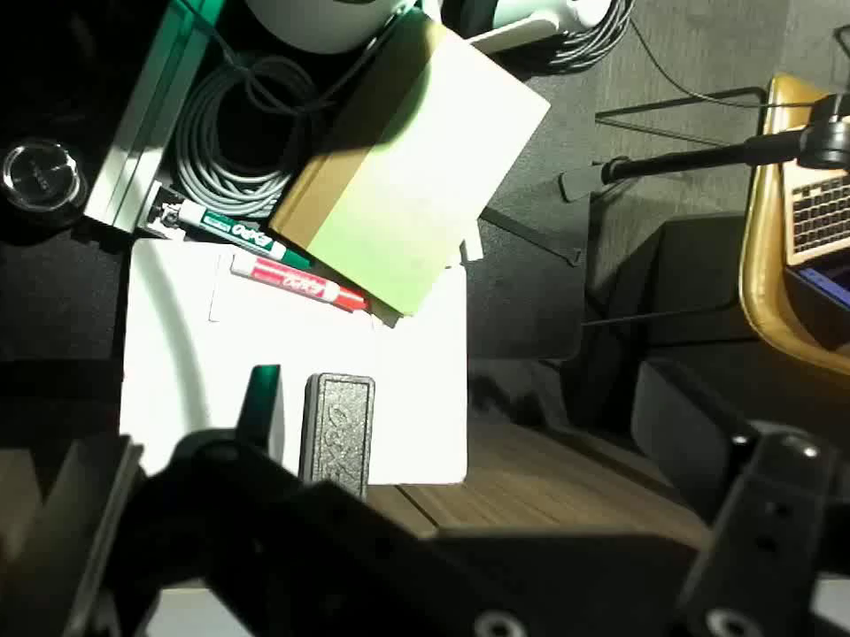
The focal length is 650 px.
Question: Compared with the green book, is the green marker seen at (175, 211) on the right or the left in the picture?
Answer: left

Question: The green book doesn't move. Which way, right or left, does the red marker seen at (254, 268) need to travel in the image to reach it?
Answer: right

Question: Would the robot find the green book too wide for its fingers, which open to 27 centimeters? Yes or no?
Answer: no

